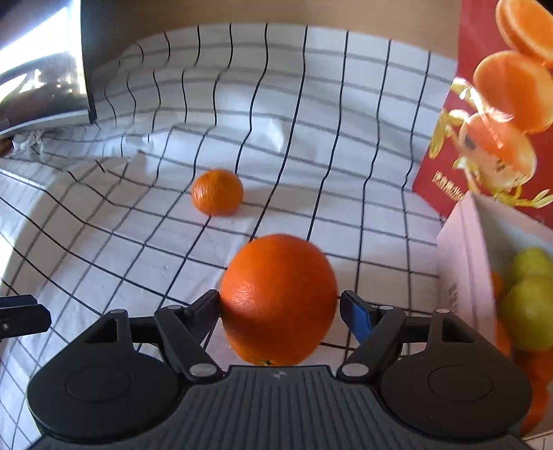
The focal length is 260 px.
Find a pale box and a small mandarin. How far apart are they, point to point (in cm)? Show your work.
Pale box: pixel (463, 277), depth ≈ 15.1 cm
Small mandarin: pixel (217, 192), depth ≈ 21.8 cm
Gap across the image ≈ 20.0 cm
Depth gap = 21.8 - 15.1 = 6.7 cm
Straight-line distance = √(gap across the image² + depth gap²) = √(20.0² + 6.7²) = 21.1 cm
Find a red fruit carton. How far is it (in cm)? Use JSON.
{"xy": [449, 166], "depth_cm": 21.7}
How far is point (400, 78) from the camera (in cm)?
22.9
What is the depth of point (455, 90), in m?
0.175
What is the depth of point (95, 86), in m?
0.271
